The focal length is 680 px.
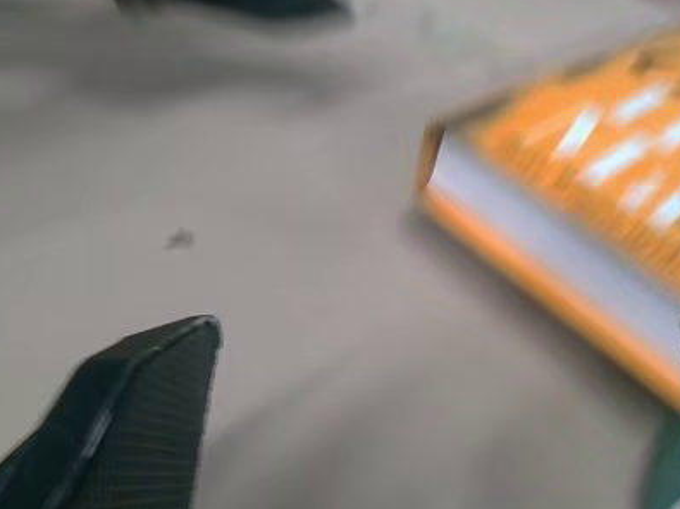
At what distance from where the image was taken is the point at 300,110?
0.299m

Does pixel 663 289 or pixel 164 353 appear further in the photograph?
pixel 663 289

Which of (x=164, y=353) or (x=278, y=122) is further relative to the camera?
(x=278, y=122)

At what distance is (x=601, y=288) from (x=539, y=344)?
33mm

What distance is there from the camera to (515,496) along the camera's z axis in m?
0.183

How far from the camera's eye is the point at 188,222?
0.785ft

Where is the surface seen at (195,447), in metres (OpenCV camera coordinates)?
(-0.020, 0.026, 0.094)

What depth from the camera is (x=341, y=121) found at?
11.77 inches

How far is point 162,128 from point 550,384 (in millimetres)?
176

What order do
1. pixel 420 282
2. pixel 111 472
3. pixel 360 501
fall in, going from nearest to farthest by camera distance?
pixel 111 472, pixel 360 501, pixel 420 282

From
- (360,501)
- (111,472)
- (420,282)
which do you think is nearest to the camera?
(111,472)

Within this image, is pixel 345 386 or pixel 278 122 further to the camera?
pixel 278 122

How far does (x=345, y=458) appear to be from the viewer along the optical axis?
7.21 inches

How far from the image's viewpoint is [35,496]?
0.202 ft

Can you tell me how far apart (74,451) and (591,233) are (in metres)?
0.165

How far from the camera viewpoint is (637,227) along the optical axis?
7.57 inches

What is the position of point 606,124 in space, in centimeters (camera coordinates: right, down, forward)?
(9.3, -4.5, 23.1)

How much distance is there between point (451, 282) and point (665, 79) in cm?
12.3

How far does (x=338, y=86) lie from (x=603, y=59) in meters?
0.118

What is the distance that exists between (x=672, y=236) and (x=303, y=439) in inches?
4.70

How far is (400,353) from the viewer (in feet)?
0.697

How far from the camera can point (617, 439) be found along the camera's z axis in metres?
0.201

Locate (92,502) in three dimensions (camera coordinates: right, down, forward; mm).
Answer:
(-23, 23, 64)
